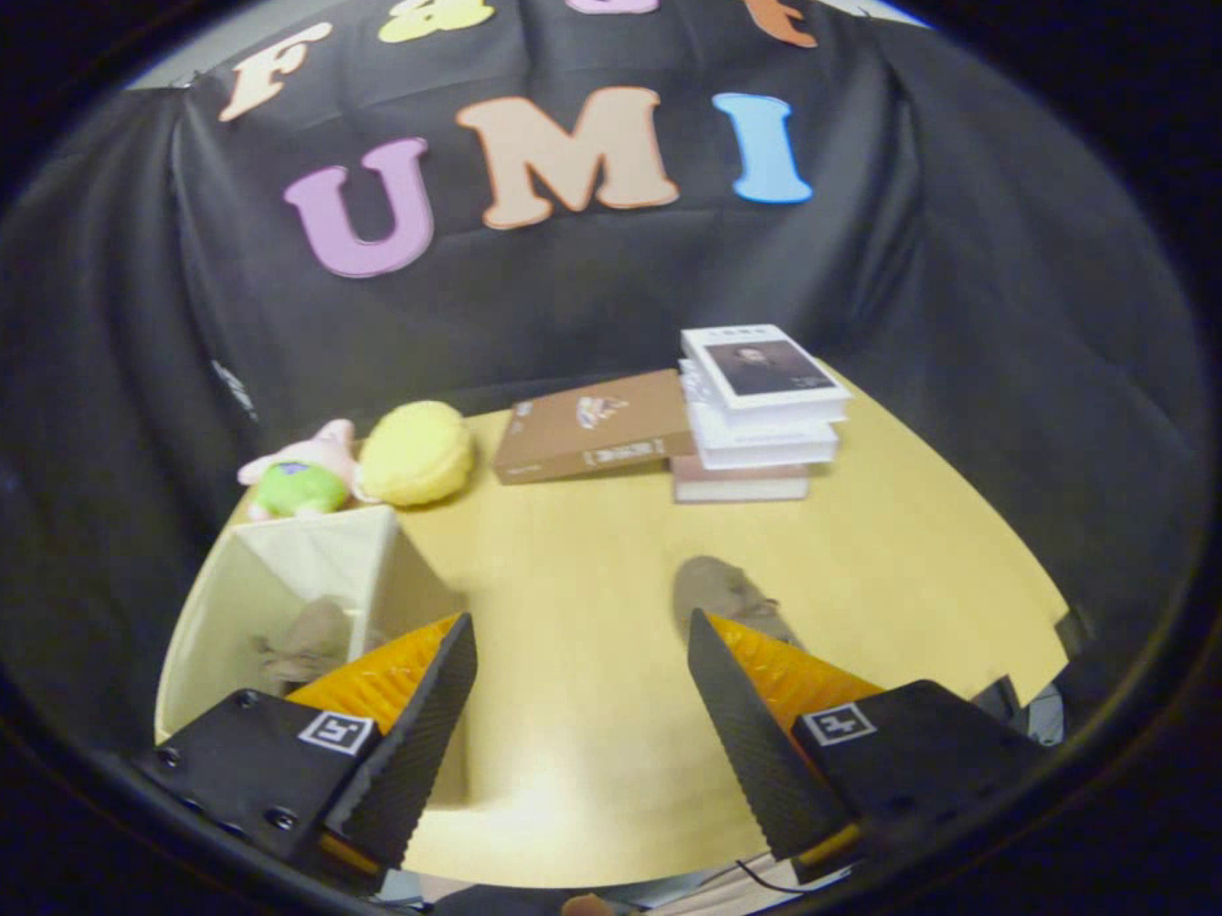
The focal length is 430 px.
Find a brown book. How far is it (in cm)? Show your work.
Pixel: (596, 428)
Edges: (498, 449), (684, 410)
Apparent size = √((684 − 498)² + (449 − 410)²) = 190 px
Physical size ≈ 26.4 cm
Depth = focal length × physical size / apparent size = 430 × 26.4 / 190 = 59.7 cm
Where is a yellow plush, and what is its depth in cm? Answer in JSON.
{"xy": [413, 457], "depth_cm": 52.7}
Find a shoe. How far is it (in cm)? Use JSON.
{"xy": [714, 587], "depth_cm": 34.2}
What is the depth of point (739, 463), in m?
0.510
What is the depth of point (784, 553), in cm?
43.4
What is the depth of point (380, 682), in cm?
9.0
